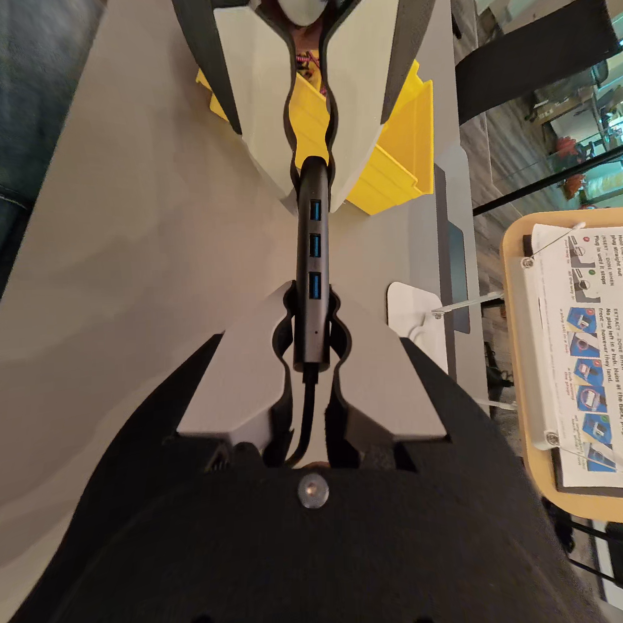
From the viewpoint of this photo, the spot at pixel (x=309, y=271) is 115 mm away.
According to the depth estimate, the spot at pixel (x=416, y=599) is 38 mm from the camera.
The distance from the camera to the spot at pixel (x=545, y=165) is 4429 mm.
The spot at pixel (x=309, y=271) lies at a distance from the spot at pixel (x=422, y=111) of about 444 mm.
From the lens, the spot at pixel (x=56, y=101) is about 237 mm away.
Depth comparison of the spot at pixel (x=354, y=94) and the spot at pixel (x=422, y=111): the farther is the spot at pixel (x=422, y=111).
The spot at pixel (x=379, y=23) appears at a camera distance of 98 mm.
